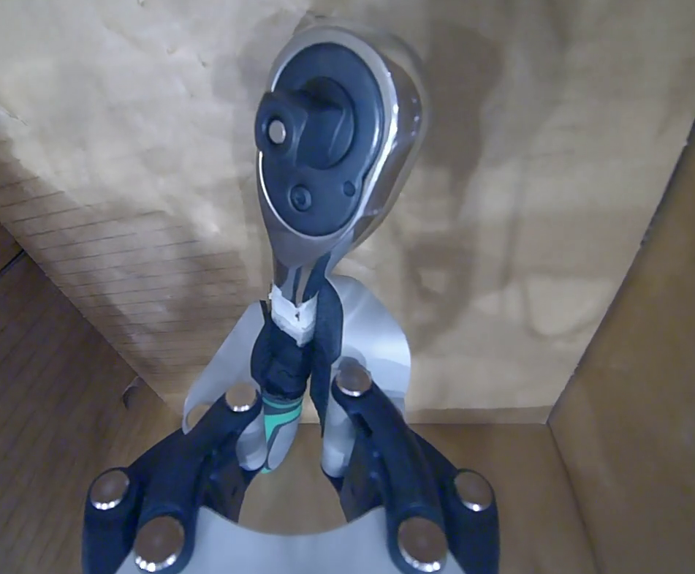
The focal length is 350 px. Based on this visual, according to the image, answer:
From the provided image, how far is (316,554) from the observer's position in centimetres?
5.9

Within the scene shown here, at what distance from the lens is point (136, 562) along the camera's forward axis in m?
0.052

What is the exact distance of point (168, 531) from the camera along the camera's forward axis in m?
0.055

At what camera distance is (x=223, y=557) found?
0.056m

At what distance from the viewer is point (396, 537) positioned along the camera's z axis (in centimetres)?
6.0

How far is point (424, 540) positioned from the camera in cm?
6.0

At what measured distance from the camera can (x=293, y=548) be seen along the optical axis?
0.193ft

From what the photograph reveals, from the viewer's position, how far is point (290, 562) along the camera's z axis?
5.7 centimetres

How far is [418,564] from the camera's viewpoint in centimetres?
5.7
